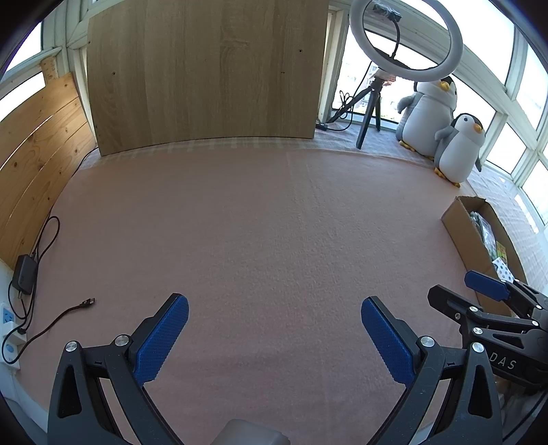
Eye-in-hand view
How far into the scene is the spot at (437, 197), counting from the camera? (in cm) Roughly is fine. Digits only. 38
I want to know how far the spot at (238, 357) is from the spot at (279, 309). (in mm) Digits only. 71
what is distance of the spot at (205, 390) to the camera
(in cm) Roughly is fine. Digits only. 16
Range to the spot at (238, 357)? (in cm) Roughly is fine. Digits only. 19
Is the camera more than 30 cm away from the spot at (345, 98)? Yes.
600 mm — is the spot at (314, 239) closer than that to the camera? Yes.
